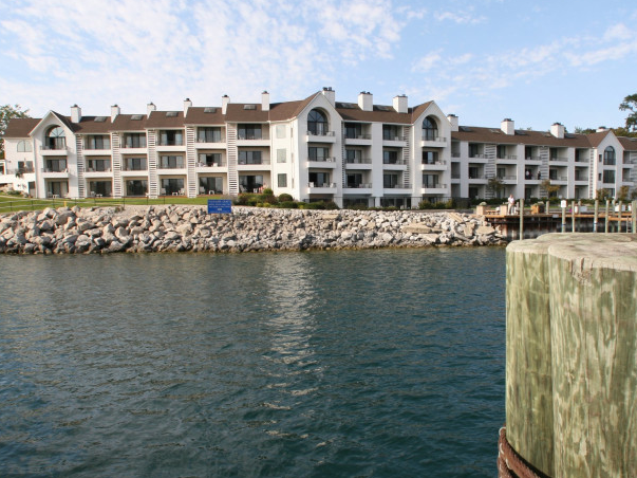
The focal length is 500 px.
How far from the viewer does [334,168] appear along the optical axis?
60.7m

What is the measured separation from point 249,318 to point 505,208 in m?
36.4

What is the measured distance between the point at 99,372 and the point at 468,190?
63.7 metres

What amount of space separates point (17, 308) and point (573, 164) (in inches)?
2897

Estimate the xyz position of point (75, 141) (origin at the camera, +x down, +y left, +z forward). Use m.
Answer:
(-12.93, 32.12, 68.20)

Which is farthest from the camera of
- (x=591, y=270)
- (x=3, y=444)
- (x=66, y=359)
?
(x=66, y=359)

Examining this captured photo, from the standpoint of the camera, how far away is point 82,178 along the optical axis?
68.4 metres

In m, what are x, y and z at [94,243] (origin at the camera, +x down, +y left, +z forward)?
(0.42, 18.54, 42.40)

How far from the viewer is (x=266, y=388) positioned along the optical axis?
36.0ft

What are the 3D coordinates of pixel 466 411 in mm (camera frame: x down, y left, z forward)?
(3401, -2915, 9525)

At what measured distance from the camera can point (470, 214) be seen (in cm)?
5415

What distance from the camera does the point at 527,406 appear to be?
113 inches

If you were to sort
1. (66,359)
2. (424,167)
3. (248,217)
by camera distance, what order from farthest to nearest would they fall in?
(424,167), (248,217), (66,359)

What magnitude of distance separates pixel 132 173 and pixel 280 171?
20.3 meters

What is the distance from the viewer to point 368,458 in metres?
7.99

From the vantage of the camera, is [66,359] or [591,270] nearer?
[591,270]

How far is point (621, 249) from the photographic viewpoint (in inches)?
89.1

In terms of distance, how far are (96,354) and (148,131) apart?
56038mm

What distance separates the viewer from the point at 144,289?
78.9 feet

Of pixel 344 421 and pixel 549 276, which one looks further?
pixel 344 421

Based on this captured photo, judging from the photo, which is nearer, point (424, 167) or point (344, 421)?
point (344, 421)

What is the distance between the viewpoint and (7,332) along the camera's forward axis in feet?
54.5

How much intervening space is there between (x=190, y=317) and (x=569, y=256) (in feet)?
55.1
